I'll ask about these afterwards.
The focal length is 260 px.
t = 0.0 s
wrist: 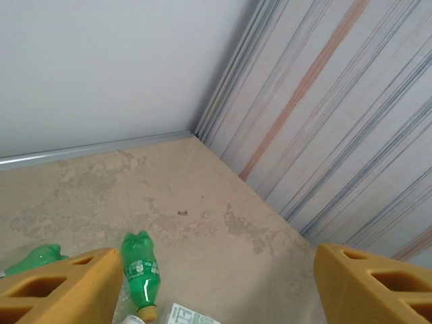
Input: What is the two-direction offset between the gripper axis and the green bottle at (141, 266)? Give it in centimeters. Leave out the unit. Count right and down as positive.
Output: [-12.8, 29.9]
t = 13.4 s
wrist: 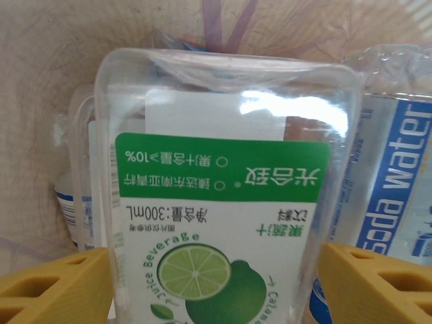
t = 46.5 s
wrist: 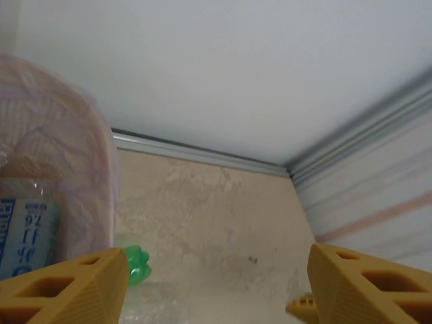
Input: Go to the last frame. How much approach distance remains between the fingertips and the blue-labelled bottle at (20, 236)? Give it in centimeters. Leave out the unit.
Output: 10.1
